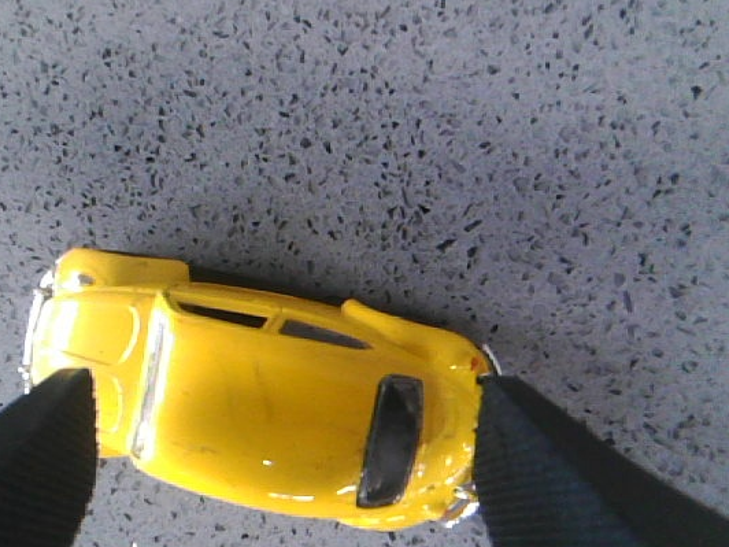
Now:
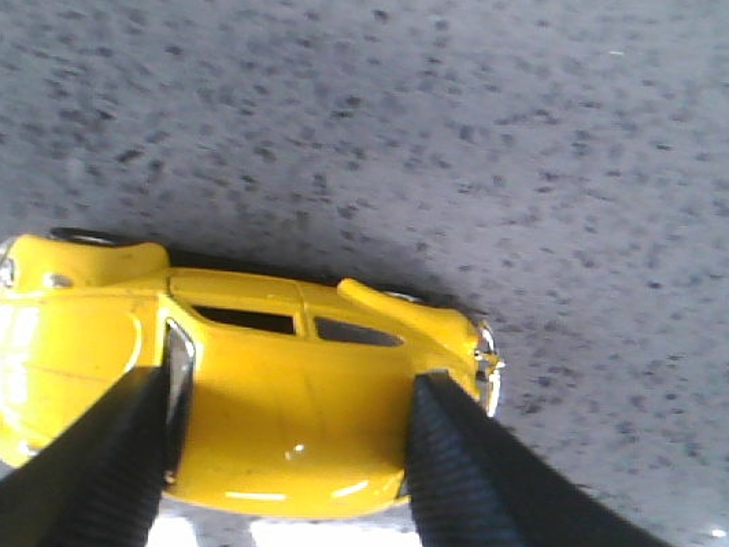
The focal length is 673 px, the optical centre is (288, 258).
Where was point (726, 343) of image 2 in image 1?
out of view
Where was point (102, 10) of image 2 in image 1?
[425, 130]
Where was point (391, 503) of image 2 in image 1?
moved
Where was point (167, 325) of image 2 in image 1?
moved
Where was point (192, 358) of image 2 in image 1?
moved
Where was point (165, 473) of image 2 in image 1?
on the gripper
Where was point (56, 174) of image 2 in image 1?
[388, 263]
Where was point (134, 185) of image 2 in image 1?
[452, 269]
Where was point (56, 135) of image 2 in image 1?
[388, 231]
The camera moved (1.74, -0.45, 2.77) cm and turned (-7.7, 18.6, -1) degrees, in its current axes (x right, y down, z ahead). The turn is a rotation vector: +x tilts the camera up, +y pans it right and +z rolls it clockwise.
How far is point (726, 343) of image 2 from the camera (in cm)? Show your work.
Match in image 1: out of view, so can't triangulate
Depth by eye ≈ 16.8 cm
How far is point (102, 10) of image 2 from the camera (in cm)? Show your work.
Match in image 1: (425, 130)
Lens distortion: small
Without the rotation = (425, 130) rotated by (7.7, -18.6, 1) degrees = (208, 35)
Disparity in x = 208 − 102 = 106 px
Pixels from centre = 208 − 288 = -80 px
Depth = (focal length × move right − pixels from centre × move ahead) / disparity = (673 × 1.74 − (-80) × 2.77) / 106 = (1171.02 − (-221.6)) / 106 = 1392.62 / 106 = 13.1 cm
